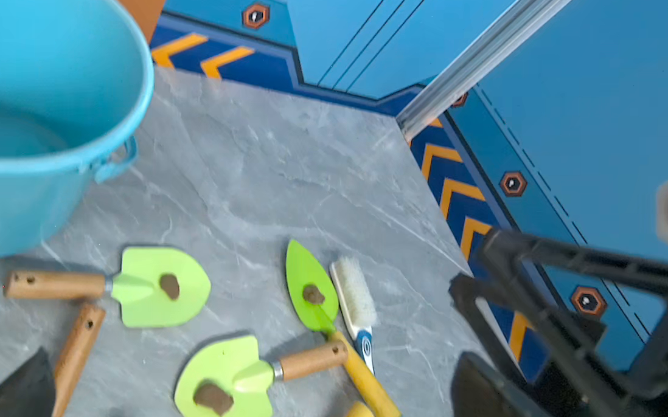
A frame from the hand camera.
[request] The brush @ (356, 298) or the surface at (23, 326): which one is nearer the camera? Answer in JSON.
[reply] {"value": "surface at (23, 326)"}
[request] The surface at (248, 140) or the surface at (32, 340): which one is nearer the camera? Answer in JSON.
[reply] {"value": "surface at (32, 340)"}
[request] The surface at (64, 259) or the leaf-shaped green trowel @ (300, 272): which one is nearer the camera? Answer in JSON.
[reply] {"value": "surface at (64, 259)"}
